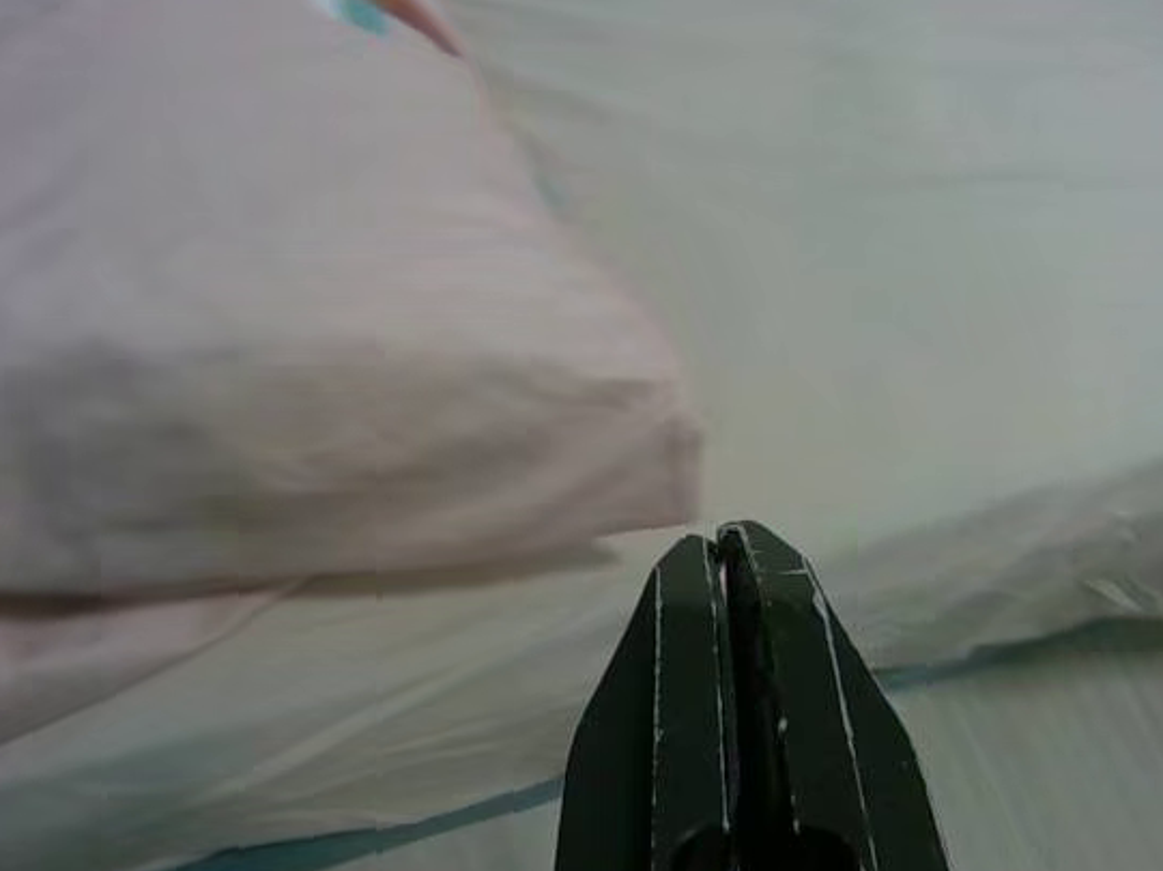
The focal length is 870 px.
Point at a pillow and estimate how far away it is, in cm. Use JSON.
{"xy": [286, 330], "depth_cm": 24.9}
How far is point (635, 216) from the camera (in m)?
0.445
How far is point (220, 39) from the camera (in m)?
0.296
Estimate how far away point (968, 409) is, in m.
0.444
